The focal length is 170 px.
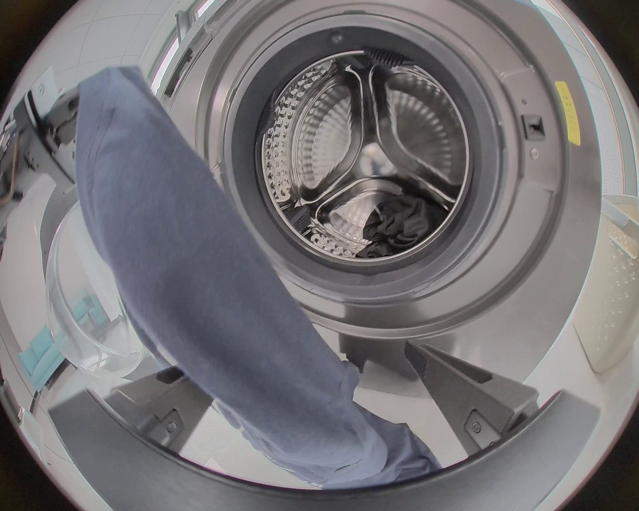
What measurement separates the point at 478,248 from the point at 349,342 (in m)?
0.228

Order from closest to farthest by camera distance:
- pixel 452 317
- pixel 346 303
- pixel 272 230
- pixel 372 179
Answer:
pixel 452 317 < pixel 346 303 < pixel 272 230 < pixel 372 179

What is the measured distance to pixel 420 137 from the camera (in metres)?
0.303

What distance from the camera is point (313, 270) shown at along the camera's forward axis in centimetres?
25.4

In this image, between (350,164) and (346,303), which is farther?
(350,164)

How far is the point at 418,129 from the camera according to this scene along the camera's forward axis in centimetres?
29.7

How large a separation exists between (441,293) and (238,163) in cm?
30.7

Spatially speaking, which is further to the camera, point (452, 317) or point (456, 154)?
point (456, 154)

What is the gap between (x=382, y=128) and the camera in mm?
321

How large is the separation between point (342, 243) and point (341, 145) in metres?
0.267

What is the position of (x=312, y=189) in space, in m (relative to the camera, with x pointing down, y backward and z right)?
(-0.197, -0.500, -0.022)

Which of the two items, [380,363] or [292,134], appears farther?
[292,134]

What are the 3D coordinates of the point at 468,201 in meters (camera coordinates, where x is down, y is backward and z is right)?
(-0.053, -0.135, 0.148)

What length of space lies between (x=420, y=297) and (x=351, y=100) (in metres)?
0.458

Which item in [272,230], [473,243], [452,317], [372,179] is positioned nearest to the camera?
[473,243]

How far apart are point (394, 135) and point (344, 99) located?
0.166 m

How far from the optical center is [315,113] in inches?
15.66

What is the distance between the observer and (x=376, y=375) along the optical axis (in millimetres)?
289

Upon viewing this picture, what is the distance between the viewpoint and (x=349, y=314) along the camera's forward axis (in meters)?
0.241

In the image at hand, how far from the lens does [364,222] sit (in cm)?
46.1

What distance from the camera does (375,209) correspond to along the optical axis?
1.055ft

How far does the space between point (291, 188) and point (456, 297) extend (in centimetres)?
49.0

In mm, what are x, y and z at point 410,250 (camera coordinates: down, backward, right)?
(-5, -225, 126)
